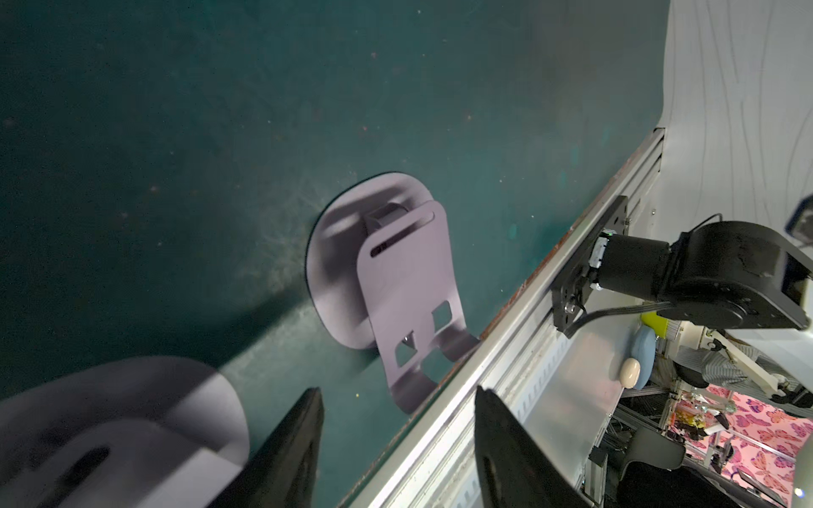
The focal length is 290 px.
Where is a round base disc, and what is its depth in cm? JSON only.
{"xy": [340, 233], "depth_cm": 12.8}
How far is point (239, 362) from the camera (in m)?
0.111
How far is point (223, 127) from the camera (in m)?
0.094
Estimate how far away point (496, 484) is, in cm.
7.8
